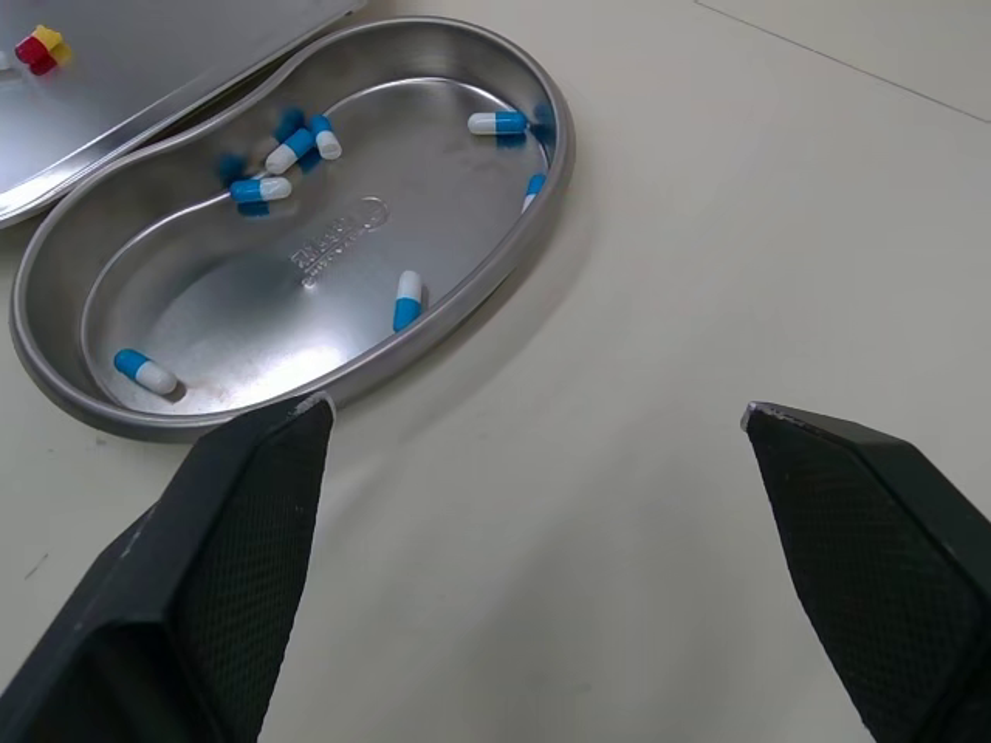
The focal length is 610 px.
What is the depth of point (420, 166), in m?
0.22
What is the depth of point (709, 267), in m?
0.20
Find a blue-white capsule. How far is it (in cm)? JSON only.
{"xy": [132, 364], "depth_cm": 17.5}
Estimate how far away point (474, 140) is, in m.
0.22
